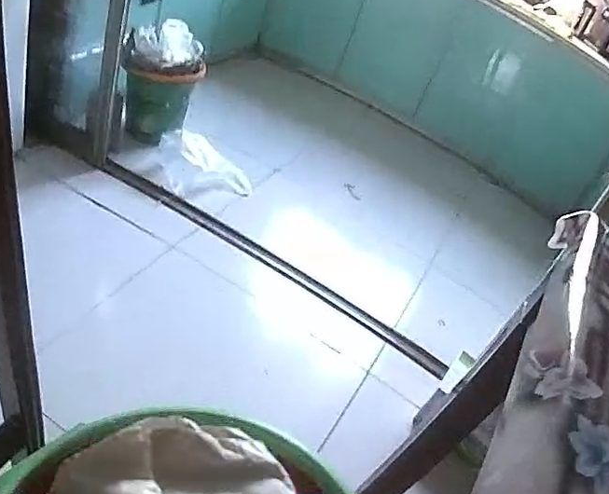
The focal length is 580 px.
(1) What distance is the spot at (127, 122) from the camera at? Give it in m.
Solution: 1.77 metres
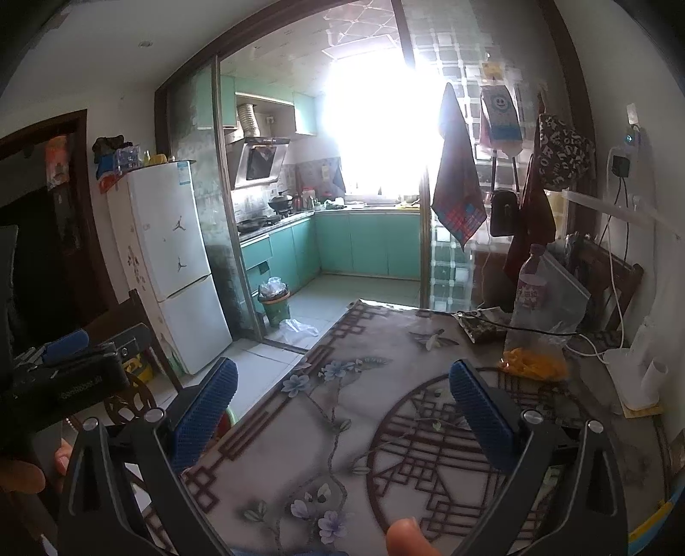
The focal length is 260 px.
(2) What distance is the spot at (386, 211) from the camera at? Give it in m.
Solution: 2.52 metres
